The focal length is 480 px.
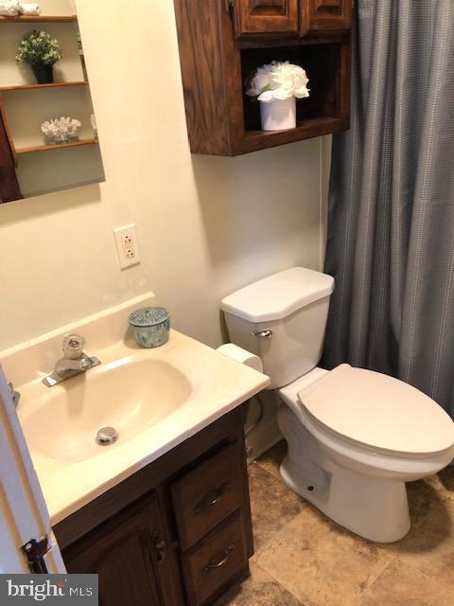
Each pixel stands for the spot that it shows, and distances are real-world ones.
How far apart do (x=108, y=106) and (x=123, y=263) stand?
0.41 m

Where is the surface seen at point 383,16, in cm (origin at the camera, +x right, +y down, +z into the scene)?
(47, -86, 145)

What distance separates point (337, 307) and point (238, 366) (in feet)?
2.83

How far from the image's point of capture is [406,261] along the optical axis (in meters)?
1.72

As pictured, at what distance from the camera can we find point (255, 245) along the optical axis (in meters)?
1.71

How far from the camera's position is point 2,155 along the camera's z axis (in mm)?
1067

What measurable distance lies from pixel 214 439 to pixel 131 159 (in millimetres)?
767

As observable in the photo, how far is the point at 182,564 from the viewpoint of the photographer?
124cm

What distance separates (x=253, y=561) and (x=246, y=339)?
0.74m

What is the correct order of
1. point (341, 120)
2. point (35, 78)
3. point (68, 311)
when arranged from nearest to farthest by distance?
point (35, 78), point (68, 311), point (341, 120)

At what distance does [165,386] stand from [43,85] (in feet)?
2.60

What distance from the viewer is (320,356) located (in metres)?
1.83

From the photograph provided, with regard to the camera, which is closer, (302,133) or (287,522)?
(302,133)

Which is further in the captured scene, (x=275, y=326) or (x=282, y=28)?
(x=275, y=326)

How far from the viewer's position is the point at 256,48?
54.3 inches

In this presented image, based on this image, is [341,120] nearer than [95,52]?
No

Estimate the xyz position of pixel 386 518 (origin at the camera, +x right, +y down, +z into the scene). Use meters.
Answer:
(0.53, 0.71, 1.59)

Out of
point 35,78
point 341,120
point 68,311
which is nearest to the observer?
point 35,78

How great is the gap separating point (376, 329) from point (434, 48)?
0.97m

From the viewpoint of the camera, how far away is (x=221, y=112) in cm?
126

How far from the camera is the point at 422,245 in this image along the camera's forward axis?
63.3 inches

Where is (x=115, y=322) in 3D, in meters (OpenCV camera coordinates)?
(-0.32, 0.06, 1.38)

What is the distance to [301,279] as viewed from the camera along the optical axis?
5.72 ft
